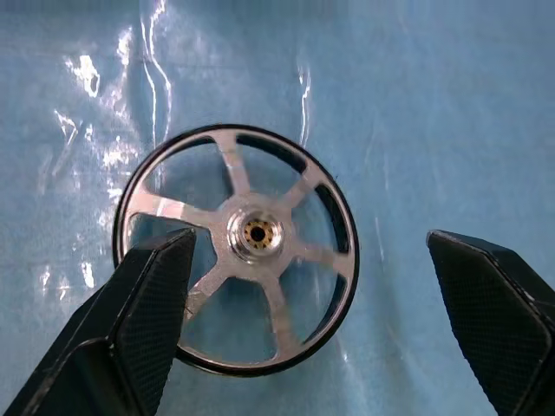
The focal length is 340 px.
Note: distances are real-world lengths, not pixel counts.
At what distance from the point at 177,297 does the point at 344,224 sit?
0.070m

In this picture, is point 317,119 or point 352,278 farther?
point 317,119

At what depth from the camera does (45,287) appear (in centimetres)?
11.6

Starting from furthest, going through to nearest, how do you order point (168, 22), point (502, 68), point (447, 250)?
point (502, 68) → point (168, 22) → point (447, 250)

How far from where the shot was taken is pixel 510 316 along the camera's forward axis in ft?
0.223

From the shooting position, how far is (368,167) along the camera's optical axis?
0.167 metres

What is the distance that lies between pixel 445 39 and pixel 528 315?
0.648 ft

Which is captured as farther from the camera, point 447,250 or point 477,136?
point 477,136

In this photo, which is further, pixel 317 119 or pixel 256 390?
pixel 317 119

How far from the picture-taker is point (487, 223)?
0.182 meters

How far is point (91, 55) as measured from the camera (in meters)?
0.138

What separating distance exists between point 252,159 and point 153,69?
57 millimetres

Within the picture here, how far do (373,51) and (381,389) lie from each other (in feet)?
0.552

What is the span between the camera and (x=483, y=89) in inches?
8.11

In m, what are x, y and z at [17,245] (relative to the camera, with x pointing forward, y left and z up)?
(0.117, 0.087, -0.012)

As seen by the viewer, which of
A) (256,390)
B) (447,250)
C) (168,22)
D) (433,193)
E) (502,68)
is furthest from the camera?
(502,68)

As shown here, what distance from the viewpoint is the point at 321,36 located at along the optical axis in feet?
0.582

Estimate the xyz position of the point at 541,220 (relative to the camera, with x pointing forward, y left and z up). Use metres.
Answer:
(0.194, -0.155, -0.006)

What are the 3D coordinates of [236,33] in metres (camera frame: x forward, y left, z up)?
(0.162, 0.017, 0.084)

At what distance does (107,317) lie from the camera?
0.200 feet

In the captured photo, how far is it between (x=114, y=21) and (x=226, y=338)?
13.8 cm

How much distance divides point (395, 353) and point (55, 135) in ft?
0.536

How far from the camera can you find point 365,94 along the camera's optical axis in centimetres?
17.8
